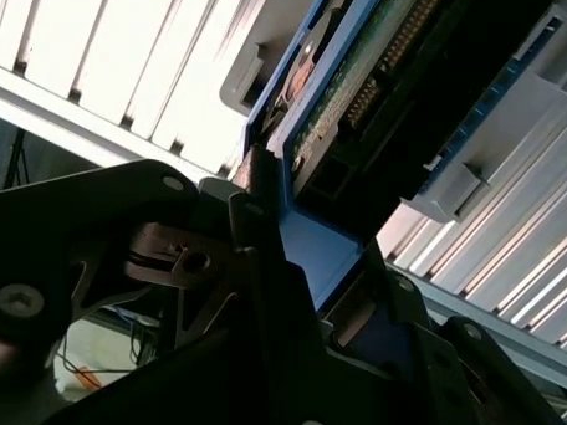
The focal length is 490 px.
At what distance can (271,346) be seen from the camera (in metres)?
0.075

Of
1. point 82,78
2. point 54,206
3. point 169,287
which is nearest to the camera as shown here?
point 54,206

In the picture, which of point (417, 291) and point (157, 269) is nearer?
point (157, 269)

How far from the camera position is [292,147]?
157mm

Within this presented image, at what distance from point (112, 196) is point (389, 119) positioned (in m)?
0.064

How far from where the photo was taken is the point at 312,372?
75mm

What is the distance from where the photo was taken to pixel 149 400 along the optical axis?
6.5 centimetres

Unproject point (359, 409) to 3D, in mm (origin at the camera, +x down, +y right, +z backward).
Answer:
(31, 12, -77)

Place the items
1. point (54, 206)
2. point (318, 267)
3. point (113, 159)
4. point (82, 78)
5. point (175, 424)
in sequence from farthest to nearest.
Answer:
point (113, 159), point (82, 78), point (318, 267), point (54, 206), point (175, 424)

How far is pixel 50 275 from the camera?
2.90 inches

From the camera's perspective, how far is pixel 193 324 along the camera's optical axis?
0.336ft

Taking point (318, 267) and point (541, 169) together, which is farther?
point (541, 169)

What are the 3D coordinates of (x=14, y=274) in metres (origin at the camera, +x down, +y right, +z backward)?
(0.009, -0.040, -0.071)

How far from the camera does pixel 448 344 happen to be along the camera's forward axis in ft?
0.322

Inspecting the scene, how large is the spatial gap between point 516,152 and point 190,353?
36.1 cm

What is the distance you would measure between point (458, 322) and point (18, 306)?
98 millimetres

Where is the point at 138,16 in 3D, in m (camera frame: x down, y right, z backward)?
(-0.129, -0.096, -0.327)

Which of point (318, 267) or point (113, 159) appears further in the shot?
point (113, 159)

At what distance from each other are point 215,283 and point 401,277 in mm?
49

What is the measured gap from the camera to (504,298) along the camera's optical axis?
0.444 m

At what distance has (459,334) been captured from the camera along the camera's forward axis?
117mm

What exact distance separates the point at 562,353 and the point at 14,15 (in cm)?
54.5

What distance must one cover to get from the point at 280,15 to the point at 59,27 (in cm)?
14.8
